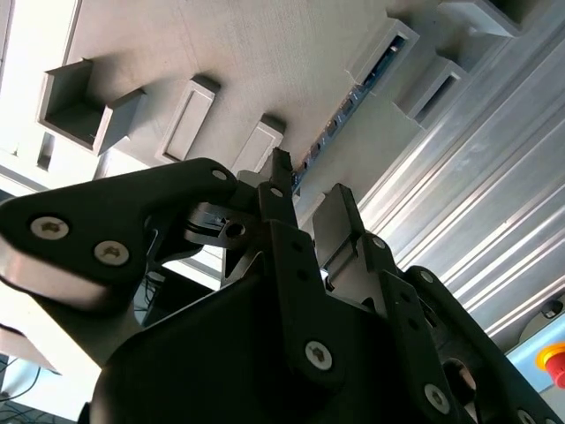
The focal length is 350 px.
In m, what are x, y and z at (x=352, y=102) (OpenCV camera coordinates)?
(0.042, -0.063, 0.206)

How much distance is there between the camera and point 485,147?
229 mm

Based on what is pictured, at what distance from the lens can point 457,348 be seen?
0.103 m

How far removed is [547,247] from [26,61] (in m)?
0.390

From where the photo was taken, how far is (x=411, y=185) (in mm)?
247

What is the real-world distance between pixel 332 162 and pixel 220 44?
10.0 cm

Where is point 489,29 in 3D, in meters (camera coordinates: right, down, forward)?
(0.102, -0.088, 0.169)

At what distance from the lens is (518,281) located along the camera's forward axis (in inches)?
11.28

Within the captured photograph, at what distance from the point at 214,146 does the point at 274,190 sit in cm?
12.3

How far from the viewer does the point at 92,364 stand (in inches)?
2.43

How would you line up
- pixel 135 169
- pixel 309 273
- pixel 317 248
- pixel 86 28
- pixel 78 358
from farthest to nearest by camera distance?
pixel 135 169, pixel 86 28, pixel 317 248, pixel 309 273, pixel 78 358

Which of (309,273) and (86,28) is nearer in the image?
(309,273)

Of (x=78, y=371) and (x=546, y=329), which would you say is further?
(x=546, y=329)

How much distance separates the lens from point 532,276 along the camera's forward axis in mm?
282

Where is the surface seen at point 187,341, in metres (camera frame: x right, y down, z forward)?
(-0.017, 0.024, 0.063)

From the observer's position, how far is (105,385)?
52 millimetres

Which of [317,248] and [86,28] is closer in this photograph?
[317,248]

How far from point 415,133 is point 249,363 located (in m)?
0.198

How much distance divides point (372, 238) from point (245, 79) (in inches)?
5.21

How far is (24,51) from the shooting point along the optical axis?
214 mm

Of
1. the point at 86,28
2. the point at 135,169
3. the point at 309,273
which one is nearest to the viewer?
the point at 309,273

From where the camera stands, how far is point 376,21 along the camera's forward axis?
0.622 ft
